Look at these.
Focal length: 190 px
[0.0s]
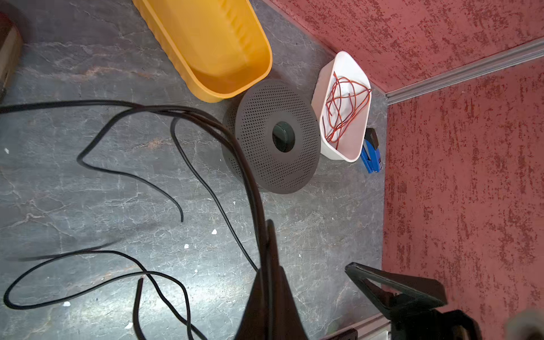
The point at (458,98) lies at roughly 607 millimeters from the camera.
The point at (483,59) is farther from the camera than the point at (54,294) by 321 millimeters.
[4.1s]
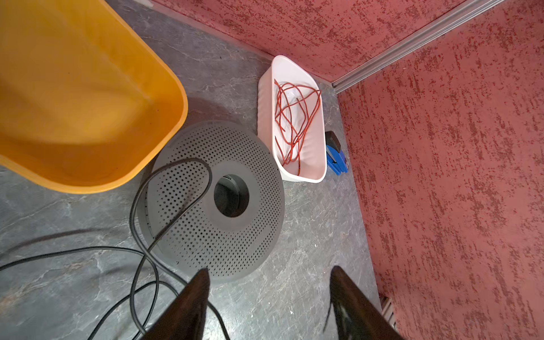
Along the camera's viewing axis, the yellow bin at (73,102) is 219 millimeters out.
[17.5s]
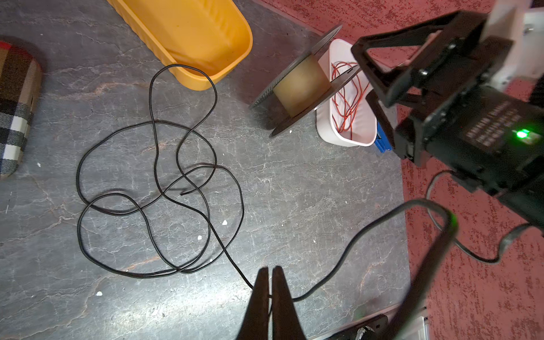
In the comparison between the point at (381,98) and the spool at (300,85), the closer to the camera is the point at (381,98).
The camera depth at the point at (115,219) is 285 millimeters.
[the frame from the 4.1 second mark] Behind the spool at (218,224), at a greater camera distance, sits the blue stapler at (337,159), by 294 millimeters.
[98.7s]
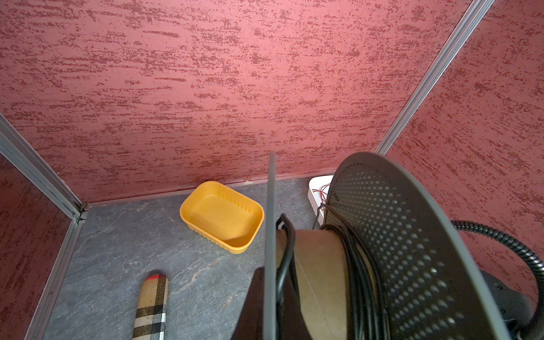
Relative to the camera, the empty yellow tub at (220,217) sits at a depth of 648 millimeters.
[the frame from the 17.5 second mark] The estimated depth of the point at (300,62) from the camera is 299 millimeters.
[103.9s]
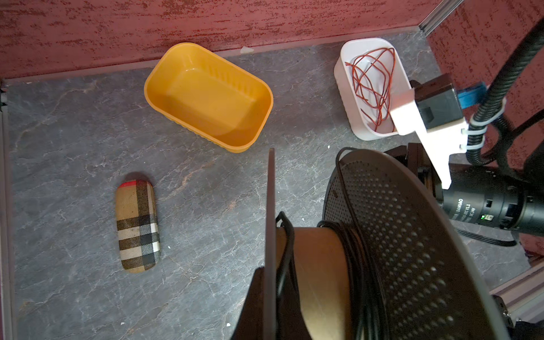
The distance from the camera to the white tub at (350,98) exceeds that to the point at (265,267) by 397 millimeters.
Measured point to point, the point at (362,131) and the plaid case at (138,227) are 510 millimeters apart.
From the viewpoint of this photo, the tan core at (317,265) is 111 millimeters away.
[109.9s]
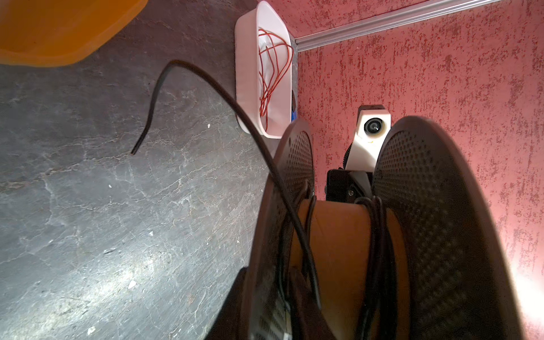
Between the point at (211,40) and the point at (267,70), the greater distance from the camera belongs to the point at (267,70).
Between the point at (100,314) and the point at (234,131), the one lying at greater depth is the point at (234,131).
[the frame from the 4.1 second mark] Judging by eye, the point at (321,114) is 461 millimeters from the camera.
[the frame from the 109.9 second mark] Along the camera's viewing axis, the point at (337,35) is 664 millimeters out.
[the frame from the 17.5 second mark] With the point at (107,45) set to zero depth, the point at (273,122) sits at 128 millimeters.
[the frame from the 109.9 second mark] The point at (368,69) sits 652 millimeters from the camera.
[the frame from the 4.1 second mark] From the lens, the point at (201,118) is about 326 millimeters away.
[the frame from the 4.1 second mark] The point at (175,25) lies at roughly 325 millimeters from the camera.
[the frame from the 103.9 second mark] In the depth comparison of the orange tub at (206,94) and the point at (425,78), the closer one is the orange tub at (206,94).
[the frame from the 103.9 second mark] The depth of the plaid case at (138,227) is 351 millimeters.
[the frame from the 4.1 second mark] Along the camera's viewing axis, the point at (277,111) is 449 millimeters out.
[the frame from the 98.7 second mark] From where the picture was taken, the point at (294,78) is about 535 millimeters away.
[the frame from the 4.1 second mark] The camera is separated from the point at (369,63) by 633 millimeters.
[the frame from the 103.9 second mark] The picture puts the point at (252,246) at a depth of 409 millimeters.
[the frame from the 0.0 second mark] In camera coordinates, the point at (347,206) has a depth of 561 millimeters.
